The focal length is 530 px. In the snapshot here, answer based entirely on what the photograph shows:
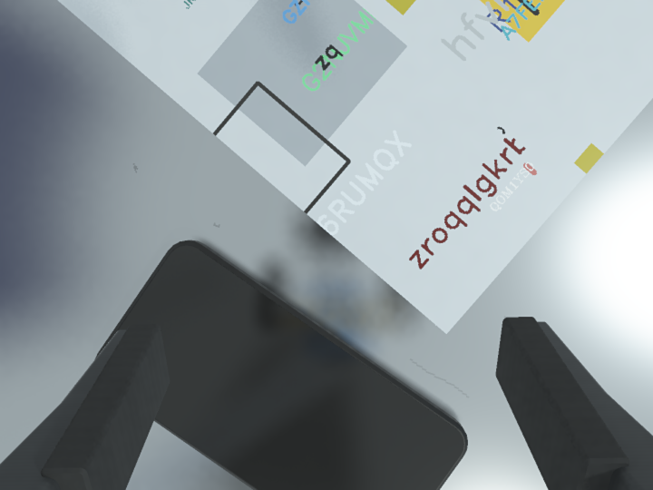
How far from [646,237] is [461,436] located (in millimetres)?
111

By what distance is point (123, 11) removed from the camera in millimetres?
220

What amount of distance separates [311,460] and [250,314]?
0.064m

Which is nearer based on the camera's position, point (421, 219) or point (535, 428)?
point (535, 428)

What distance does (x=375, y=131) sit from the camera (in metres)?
0.220

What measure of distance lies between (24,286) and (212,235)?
82 millimetres

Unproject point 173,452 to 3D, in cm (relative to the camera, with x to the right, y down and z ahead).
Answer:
(-6.4, 8.7, 22.5)

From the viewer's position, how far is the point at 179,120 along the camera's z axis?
221 millimetres

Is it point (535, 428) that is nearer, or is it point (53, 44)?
point (535, 428)

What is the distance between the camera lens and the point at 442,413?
0.708 feet

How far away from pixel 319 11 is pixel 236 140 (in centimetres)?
6.3

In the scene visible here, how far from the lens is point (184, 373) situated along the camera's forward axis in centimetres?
21.6

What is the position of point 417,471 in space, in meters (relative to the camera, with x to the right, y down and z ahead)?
(0.037, 0.091, 0.215)

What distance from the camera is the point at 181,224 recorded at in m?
0.222

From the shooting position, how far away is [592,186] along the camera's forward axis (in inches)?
8.63

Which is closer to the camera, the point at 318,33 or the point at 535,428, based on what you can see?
the point at 535,428

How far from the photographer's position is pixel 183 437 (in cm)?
21.6
